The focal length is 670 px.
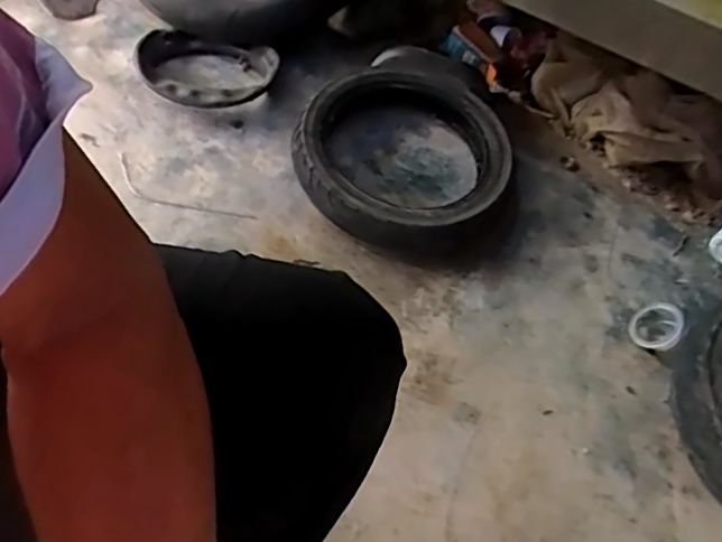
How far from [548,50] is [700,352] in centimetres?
59.3

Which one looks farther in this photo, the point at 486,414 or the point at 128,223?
the point at 486,414

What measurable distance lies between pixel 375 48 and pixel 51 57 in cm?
102.8

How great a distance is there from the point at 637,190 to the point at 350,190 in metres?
0.50

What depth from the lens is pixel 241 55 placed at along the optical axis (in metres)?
1.18

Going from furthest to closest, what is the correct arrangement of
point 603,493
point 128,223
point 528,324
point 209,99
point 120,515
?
point 209,99
point 528,324
point 603,493
point 128,223
point 120,515

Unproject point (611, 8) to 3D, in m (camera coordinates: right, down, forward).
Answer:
(0.324, -0.340, 0.865)

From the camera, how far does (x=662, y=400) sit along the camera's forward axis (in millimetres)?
931

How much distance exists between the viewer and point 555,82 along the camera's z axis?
1.19 metres

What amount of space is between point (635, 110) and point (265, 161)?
59.4 cm

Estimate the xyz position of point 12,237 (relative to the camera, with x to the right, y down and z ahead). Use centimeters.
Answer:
(-12.3, -1.2, 23.6)

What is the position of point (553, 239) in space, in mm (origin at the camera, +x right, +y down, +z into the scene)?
(309, -51, 1074)

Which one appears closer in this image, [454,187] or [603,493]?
[603,493]

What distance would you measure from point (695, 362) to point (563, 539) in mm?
333

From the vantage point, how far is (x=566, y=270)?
104.1 cm

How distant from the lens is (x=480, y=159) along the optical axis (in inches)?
45.60

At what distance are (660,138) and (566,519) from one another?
2.072ft

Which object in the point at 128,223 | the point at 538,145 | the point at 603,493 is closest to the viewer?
the point at 128,223

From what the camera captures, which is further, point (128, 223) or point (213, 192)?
point (213, 192)

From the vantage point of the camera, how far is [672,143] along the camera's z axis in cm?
107.0

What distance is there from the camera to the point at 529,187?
44.21 inches

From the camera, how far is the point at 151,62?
1.14 m

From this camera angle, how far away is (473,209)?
1.01 meters
